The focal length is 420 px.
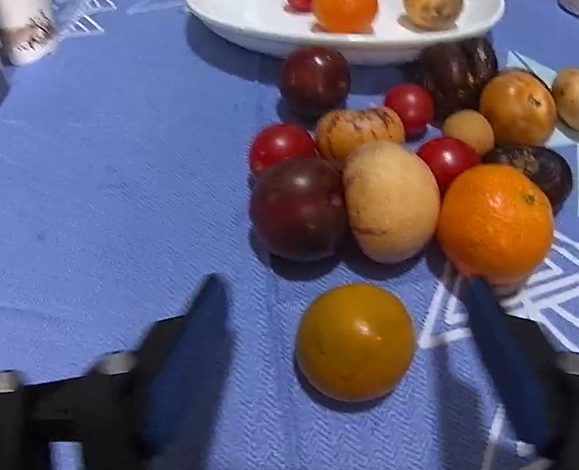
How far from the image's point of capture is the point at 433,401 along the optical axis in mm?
129

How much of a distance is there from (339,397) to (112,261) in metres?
0.11

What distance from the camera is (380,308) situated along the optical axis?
0.12m

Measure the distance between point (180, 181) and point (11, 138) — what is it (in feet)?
0.47

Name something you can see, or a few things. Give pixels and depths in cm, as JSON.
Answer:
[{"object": "white oval plate", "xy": [231, 4], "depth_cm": 30.3}, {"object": "lone yellow-orange fruit", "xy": [355, 341], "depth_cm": 11.3}, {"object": "white paper cup", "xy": [22, 11], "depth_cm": 25.7}, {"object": "big orange", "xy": [495, 220], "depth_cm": 12.9}]

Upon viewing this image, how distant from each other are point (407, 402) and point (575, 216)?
12.8cm

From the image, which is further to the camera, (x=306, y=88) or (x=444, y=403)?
(x=306, y=88)

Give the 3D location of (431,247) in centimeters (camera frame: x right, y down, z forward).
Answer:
(5.9, 0.6, 16.7)

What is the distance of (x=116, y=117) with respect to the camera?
0.765 feet

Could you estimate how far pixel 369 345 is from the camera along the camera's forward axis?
0.11 metres

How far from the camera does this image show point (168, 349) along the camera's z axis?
0.09 metres

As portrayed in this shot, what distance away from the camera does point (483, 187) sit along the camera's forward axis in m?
0.14

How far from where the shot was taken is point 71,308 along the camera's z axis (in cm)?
15.5

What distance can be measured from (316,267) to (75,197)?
0.13 meters

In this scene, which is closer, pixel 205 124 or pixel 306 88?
pixel 306 88

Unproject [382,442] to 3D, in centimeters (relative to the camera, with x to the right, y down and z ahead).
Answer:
(2.8, 6.9, 12.2)

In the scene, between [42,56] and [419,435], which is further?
[42,56]

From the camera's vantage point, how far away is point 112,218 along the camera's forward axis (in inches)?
7.27
